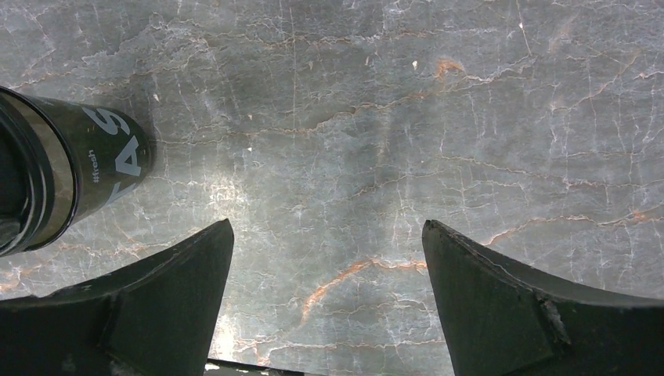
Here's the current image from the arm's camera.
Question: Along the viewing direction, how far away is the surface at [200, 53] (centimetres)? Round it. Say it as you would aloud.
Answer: Twenty-four centimetres.

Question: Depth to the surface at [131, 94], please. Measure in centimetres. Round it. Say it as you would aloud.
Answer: Twenty-five centimetres.

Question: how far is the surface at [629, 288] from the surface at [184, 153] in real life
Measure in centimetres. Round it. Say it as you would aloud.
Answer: Thirty-six centimetres.

